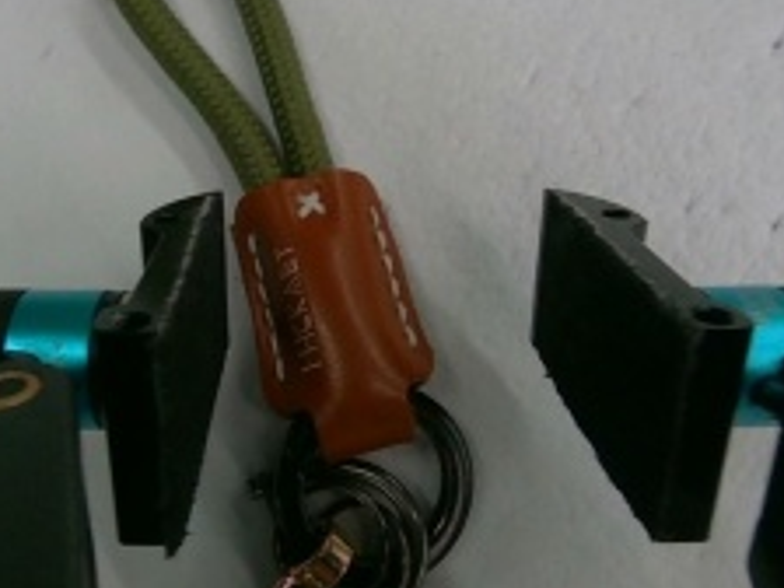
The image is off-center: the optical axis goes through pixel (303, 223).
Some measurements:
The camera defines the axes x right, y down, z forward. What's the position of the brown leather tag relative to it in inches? (0.2, 0.6, 4.1)
